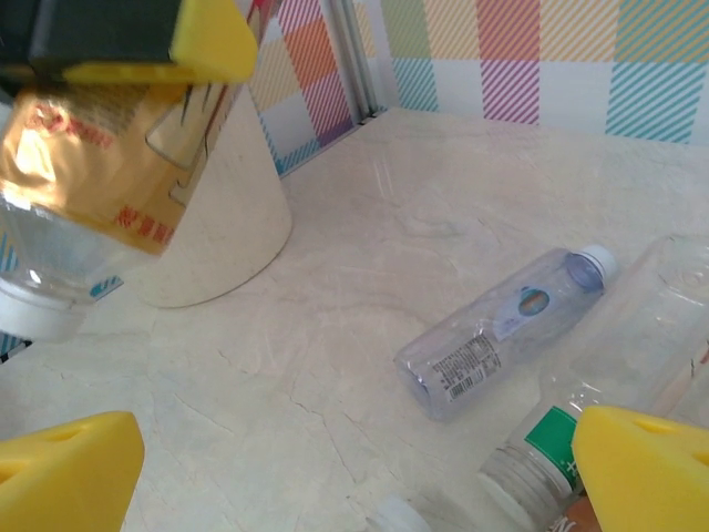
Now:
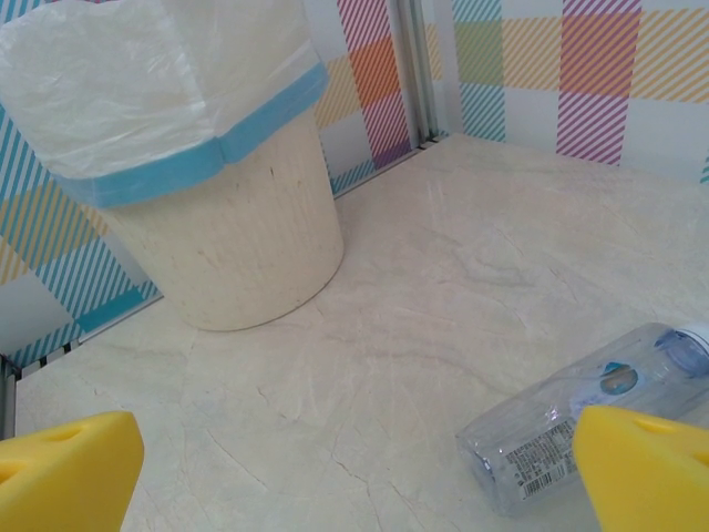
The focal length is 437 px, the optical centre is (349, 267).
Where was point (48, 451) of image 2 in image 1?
on the gripper
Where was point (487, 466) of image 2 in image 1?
[420, 379]
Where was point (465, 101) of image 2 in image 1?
[399, 75]
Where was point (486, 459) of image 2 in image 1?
[418, 374]
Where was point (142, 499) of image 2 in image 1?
hidden
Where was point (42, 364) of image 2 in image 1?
[4, 359]
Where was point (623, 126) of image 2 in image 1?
[537, 88]
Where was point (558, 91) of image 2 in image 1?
[479, 59]
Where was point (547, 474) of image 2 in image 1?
[468, 378]
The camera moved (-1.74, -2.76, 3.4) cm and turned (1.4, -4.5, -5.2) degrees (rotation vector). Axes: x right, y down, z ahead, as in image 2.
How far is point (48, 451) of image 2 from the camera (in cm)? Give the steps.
In image 1: it moves with the camera, so can't triangulate
Depth ≈ 7.2 cm
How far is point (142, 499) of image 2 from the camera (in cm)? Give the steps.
In image 1: hidden, so can't triangulate
Depth ≈ 33.0 cm
